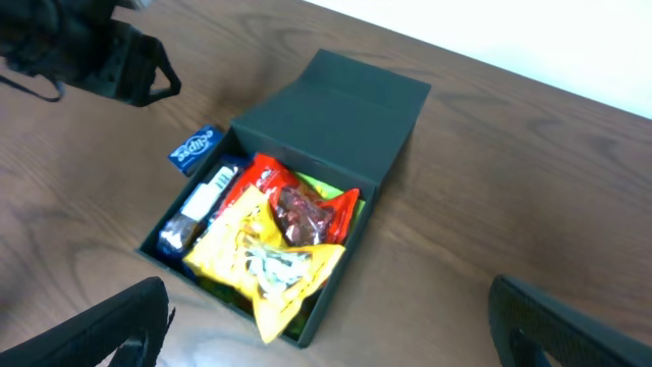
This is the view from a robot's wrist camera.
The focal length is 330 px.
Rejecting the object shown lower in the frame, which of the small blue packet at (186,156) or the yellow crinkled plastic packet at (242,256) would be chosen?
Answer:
The small blue packet.
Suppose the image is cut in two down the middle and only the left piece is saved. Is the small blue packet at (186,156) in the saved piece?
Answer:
Yes.
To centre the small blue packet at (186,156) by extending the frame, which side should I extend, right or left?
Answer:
Left.
